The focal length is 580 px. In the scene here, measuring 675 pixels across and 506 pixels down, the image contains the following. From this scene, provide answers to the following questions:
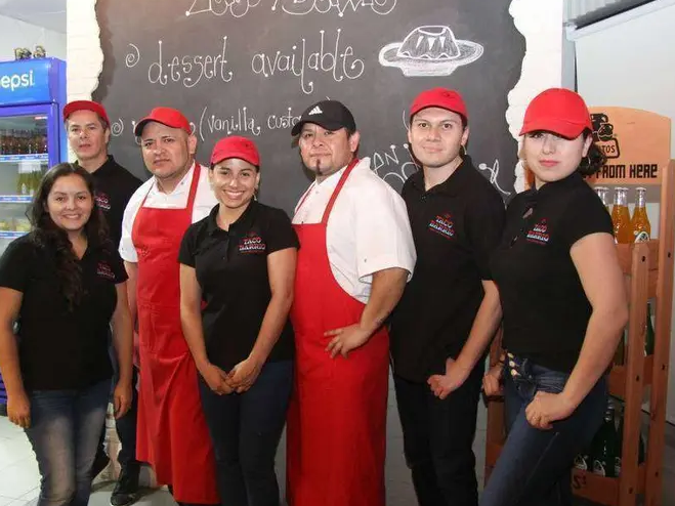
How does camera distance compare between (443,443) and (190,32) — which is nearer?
(443,443)

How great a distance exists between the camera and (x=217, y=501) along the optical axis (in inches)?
96.7

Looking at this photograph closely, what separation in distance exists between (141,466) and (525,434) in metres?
2.22

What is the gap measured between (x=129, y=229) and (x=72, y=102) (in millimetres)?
740

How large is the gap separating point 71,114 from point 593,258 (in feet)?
7.99

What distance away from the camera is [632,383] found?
6.70ft

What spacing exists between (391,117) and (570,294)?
4.30ft

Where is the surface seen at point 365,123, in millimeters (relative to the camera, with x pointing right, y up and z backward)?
(126, 598, -2677)

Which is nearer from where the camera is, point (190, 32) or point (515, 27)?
point (515, 27)

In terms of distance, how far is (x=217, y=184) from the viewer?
2171 mm

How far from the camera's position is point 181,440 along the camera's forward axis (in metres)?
2.41

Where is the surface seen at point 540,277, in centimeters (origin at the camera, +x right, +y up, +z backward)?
(56, -7, -164)

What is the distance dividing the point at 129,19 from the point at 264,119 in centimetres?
94

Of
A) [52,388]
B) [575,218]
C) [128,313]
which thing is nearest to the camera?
[575,218]

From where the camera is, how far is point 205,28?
114 inches

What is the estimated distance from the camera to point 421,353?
205 cm

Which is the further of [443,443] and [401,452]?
[401,452]

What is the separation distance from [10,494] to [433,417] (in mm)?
2382

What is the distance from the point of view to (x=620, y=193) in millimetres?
2335

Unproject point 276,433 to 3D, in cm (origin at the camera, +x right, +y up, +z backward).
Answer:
(-23, -69, -221)

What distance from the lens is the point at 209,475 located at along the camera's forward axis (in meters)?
2.43

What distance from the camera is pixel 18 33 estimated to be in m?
6.00

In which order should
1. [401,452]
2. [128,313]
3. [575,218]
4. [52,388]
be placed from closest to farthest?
[575,218]
[52,388]
[128,313]
[401,452]
